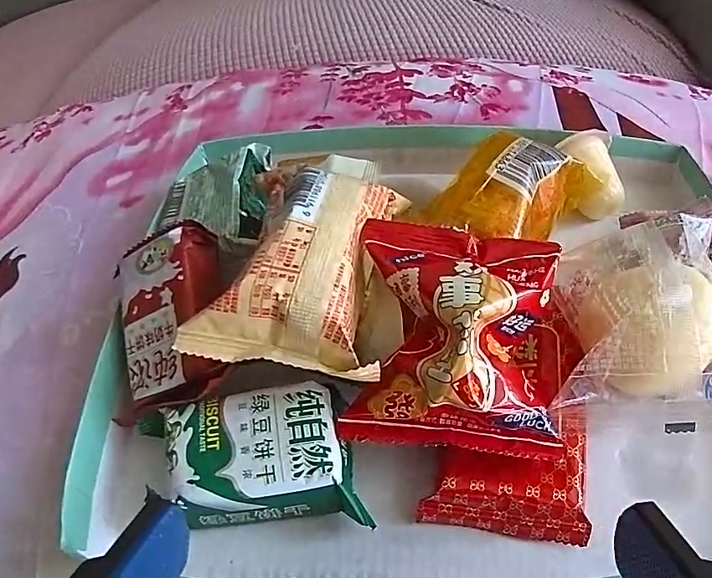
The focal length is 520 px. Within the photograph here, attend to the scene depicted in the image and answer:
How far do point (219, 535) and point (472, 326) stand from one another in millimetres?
117

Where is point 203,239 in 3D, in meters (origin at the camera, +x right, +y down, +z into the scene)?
(-0.061, -0.021, 0.199)

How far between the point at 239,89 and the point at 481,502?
34.7 cm

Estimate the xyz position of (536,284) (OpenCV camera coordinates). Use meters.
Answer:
(0.060, -0.002, 0.165)

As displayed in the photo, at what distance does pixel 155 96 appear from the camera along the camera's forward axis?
0.402 m

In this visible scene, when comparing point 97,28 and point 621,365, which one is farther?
point 97,28

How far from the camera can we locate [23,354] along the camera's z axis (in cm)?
23.4

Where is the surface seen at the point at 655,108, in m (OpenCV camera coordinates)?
(0.226, -0.148, 0.334)

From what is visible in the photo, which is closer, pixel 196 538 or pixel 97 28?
pixel 196 538

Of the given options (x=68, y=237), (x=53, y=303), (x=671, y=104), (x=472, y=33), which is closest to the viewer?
(x=53, y=303)

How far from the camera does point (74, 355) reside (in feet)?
0.751

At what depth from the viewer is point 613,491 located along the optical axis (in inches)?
6.38

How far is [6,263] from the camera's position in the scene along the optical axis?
0.933 ft

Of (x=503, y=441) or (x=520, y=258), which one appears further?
(x=520, y=258)

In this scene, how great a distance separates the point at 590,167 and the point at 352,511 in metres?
0.197

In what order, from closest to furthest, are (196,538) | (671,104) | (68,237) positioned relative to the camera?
(196,538) → (68,237) → (671,104)

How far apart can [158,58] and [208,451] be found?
45.8 centimetres

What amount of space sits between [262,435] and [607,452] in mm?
128

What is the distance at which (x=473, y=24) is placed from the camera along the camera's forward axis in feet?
1.453

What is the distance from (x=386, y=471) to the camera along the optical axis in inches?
7.04

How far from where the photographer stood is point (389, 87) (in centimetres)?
35.9

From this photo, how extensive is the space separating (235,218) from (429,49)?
0.303 meters

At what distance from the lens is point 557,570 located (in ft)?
0.483
